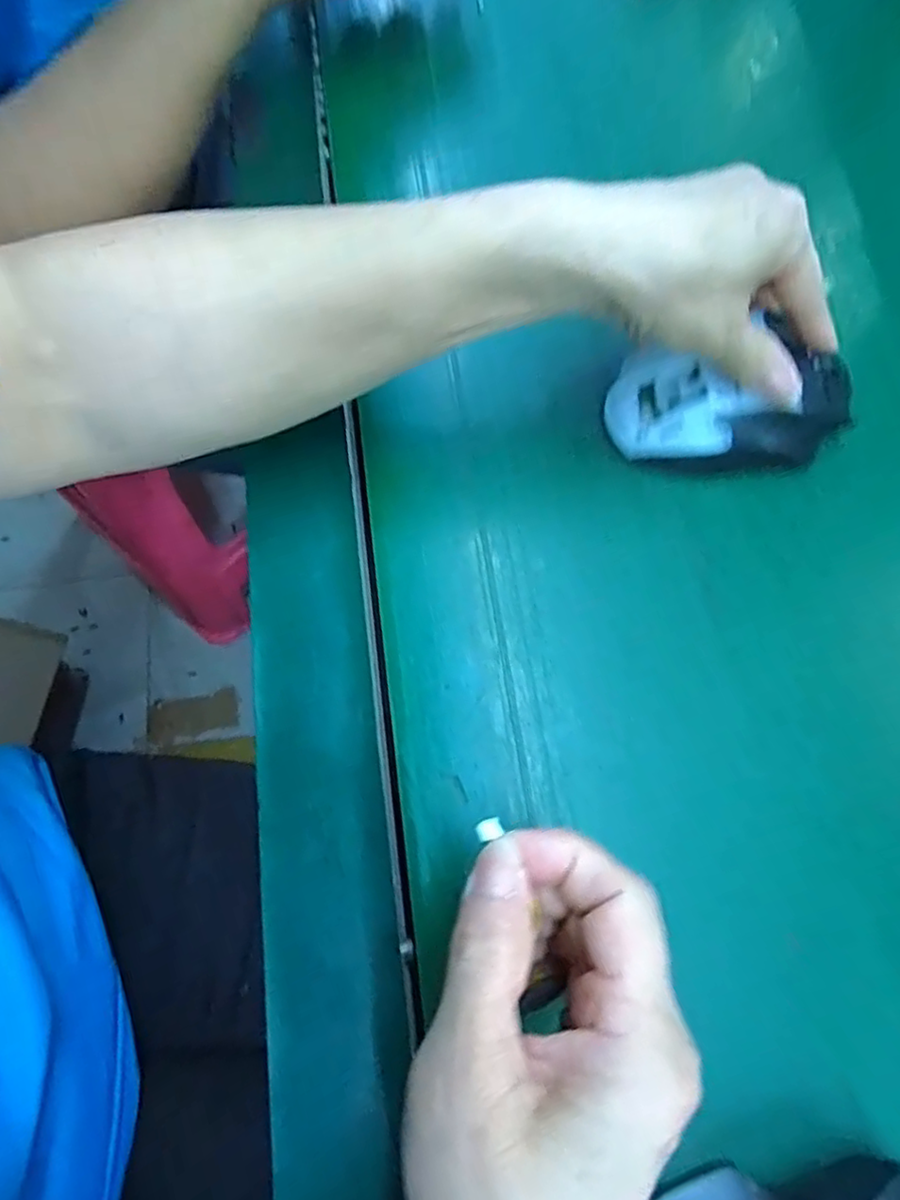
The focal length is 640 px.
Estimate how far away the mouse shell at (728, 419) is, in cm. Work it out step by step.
Endpoints: (603, 402), (851, 387)
Actual size: about 11.7 cm
Size in the image = sqrt((851 - 603)^2 + (402 - 387)^2) = 248 px
Distance from the camera = focal length * actual size / size in the image = 640 * 11.7 / 248 = 30.2 cm
